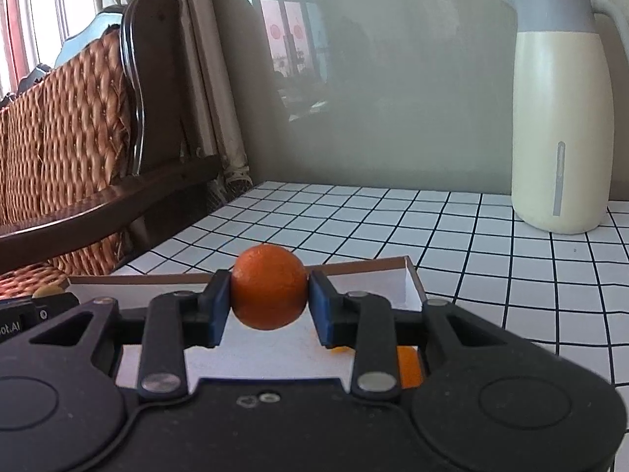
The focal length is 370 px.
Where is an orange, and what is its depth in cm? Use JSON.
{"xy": [269, 293], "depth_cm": 12.5}
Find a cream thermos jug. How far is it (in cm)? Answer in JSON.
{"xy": [563, 109], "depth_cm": 26.9}
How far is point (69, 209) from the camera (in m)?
0.48
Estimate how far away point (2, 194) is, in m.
1.22
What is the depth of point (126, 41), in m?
0.56
